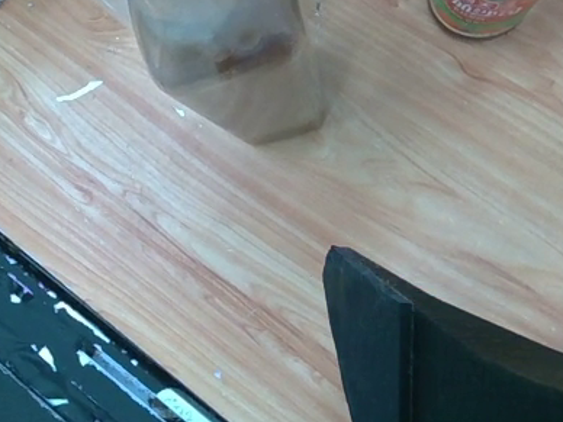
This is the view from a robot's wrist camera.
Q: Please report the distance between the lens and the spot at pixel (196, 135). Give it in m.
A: 0.387
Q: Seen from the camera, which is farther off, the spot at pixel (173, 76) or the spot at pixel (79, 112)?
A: spot at pixel (79, 112)
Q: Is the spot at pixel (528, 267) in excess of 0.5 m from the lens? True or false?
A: False.
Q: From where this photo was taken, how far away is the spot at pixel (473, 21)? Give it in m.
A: 0.327
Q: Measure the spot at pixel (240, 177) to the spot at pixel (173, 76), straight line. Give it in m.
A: 0.190
